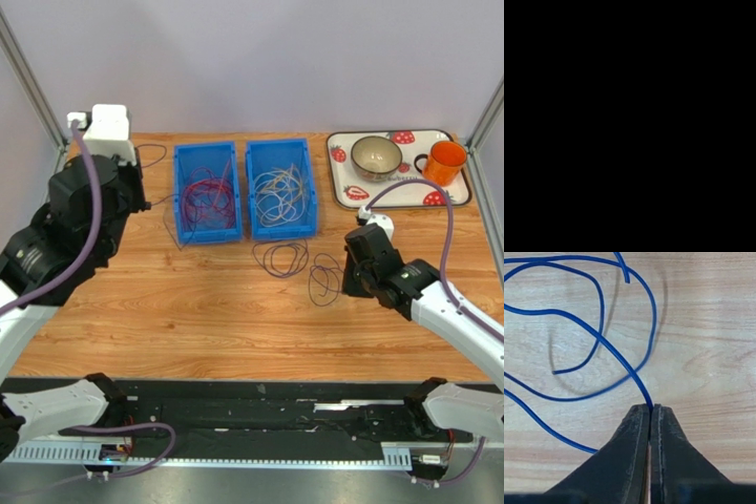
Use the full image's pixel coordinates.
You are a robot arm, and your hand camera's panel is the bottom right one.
**Question:** Estimate how far from the lens point x=583, y=386 is. Tell me briefly.
**Answer:** Relative to the camera, point x=583, y=386 sits at a depth of 239 mm.

**Question:** Point x=684, y=361 is less than 320 mm from camera, true? Answer yes or no.
**Answer:** Yes.

**Question:** Now find how far point x=726, y=302 is from point x=684, y=361. Tell me briefly.
**Answer:** In the real scene, point x=684, y=361 and point x=726, y=302 are separated by 37 mm, point to point.

**Question:** What's the as-the-crow-flies distance from point x=583, y=386 to point x=592, y=495? Tell me briefly.
**Answer:** The real-world distance between point x=583, y=386 and point x=592, y=495 is approximately 165 mm.

